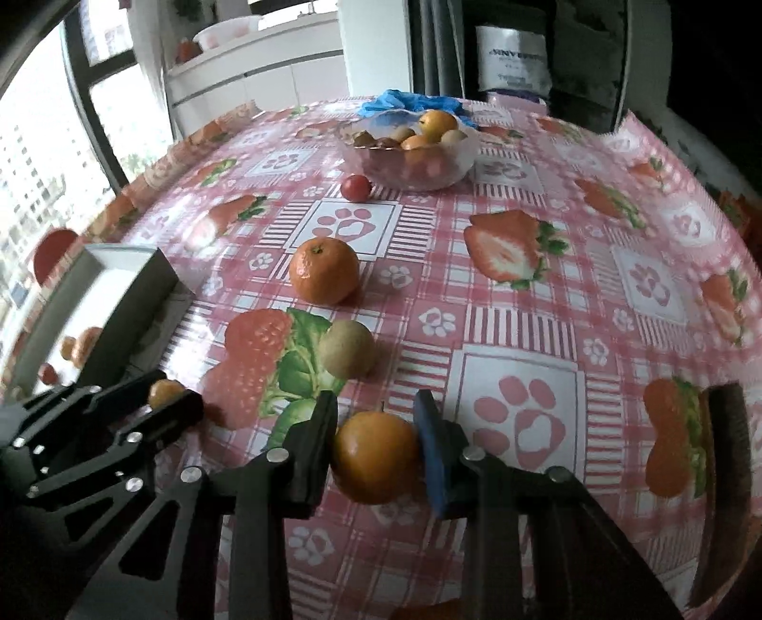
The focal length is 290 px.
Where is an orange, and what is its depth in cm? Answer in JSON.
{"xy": [324, 270], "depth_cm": 14.6}
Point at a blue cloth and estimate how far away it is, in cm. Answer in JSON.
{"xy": [390, 99], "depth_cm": 34.6}
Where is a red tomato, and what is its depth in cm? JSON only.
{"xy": [355, 188], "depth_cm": 21.3}
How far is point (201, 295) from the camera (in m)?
0.185
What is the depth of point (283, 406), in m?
0.135
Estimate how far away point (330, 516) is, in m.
0.105
